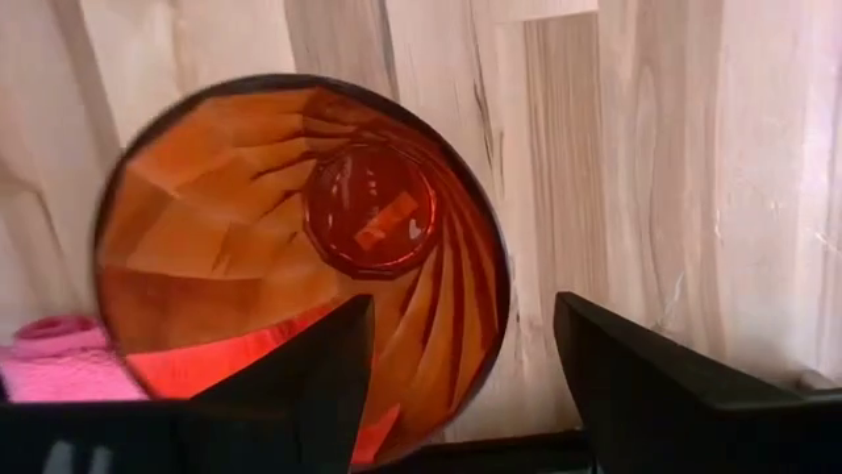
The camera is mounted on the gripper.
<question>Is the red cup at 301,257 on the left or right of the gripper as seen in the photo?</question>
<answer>My answer: left.</answer>
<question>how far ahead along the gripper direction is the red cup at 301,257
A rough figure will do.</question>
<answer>That'd be 3 inches.</answer>
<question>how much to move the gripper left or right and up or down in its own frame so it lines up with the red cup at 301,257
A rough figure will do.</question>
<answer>It's 3 inches to the left and 1 inch down in the gripper's frame.</answer>
